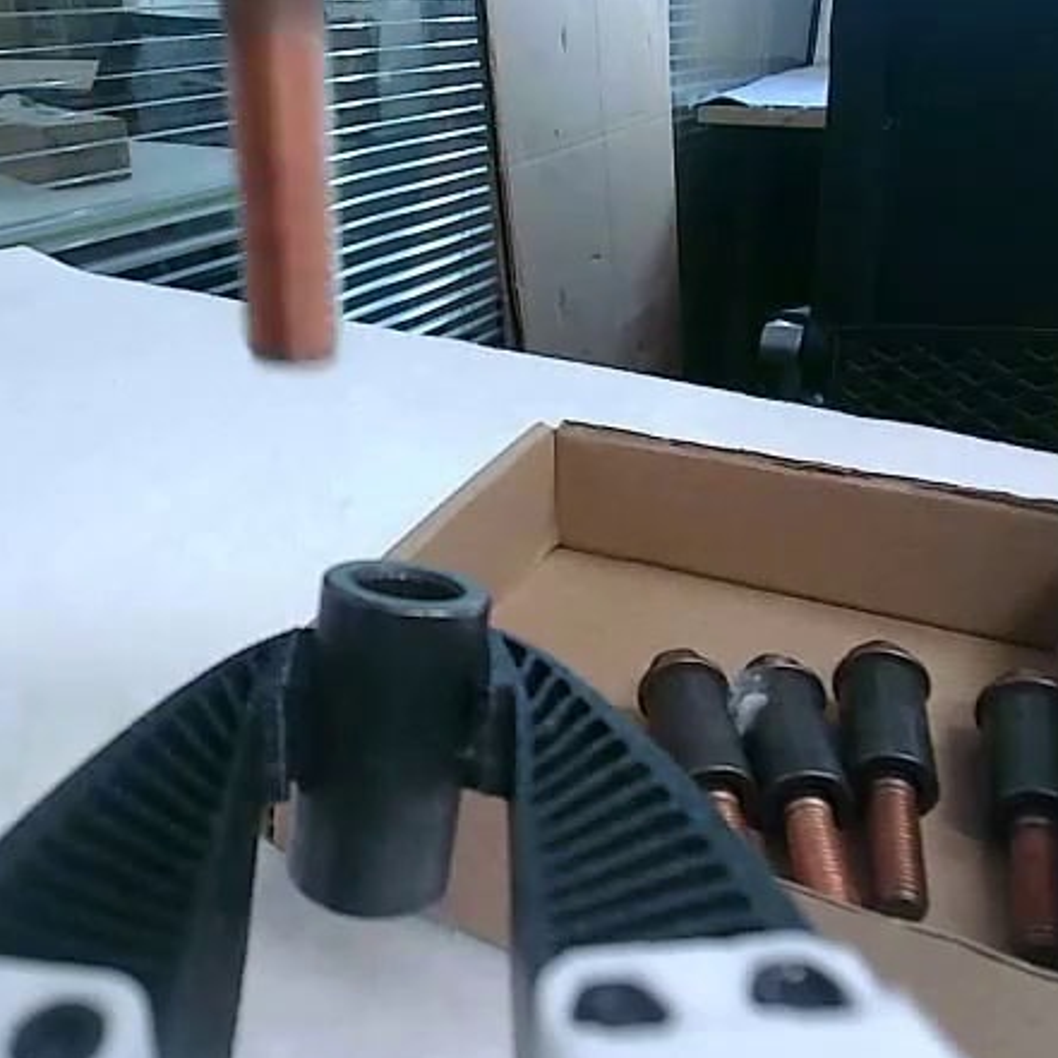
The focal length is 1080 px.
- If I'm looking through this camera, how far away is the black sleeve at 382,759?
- 11.8 centimetres.
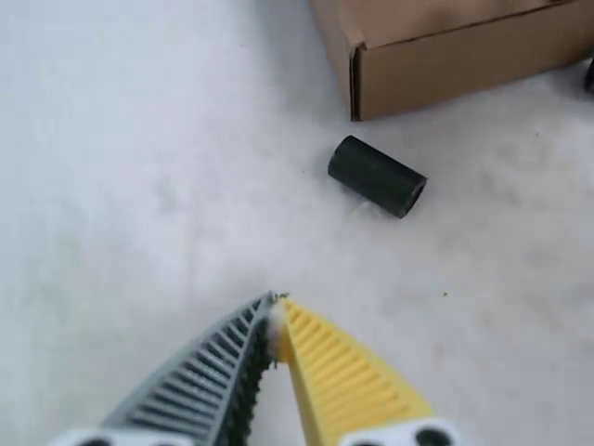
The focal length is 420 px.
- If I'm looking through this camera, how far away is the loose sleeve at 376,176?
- 16.3 centimetres.
